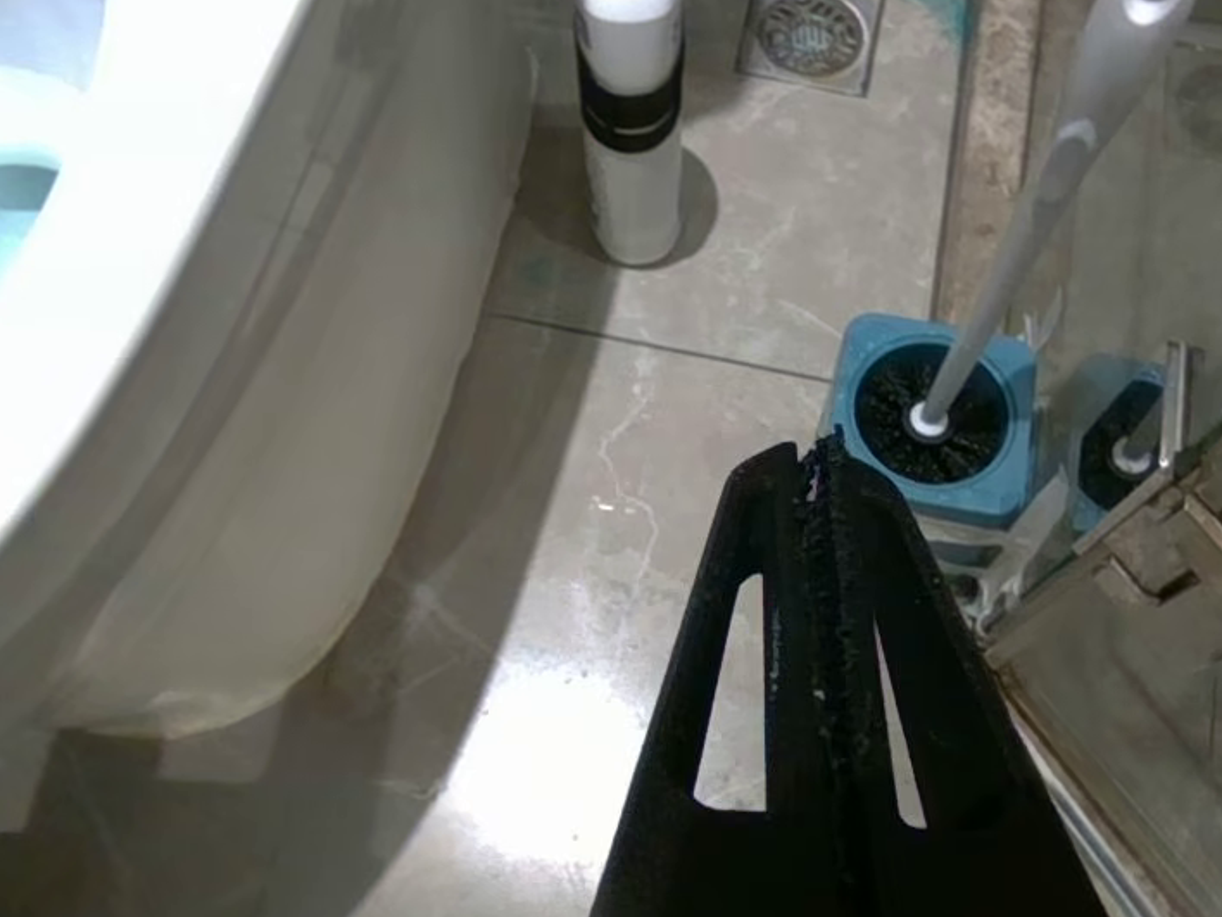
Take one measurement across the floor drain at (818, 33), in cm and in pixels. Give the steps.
Physical span ≈ 9.3 cm
Edges: (747, 21), (874, 43)
Apparent span = √((874 − 747)² + (43 − 21)²) = 129 px
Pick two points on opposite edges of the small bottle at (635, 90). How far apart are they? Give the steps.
Physical span ≈ 5.2 cm
Edges: (580, 90), (680, 90)
Apparent span = 680 − 580 = 100 px
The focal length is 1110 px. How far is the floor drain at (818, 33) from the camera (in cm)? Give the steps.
Depth = focal length × physical span / apparent span = 1110 × 9.3 / 129 = 80.0 cm
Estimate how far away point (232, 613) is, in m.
0.53
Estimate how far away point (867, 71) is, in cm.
78.9
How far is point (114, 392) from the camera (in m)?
0.29
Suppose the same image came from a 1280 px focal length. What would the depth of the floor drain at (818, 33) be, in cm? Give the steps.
Depth = focal length × physical span / apparent span = 1280 × 9.3 / 129 = 92.3 cm
